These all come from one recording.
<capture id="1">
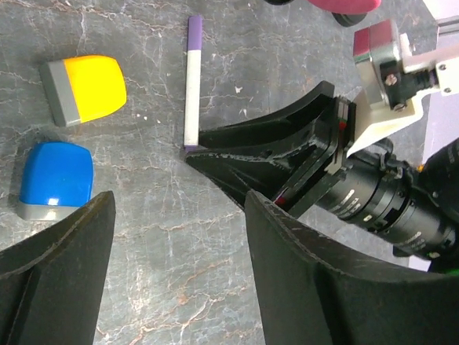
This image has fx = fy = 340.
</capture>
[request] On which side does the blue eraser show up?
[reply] left
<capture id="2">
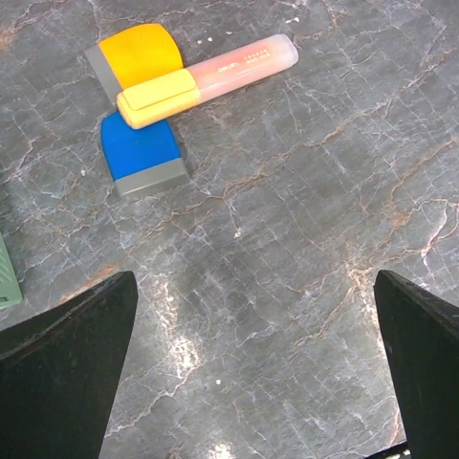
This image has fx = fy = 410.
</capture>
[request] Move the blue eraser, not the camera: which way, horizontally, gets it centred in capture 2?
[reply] right
